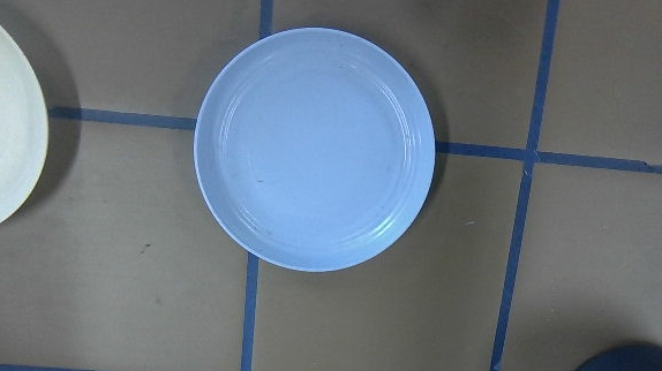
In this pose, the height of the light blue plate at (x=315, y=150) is two centimetres.
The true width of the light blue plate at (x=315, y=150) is twenty centimetres.
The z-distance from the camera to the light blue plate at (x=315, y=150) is forty-seven centimetres.
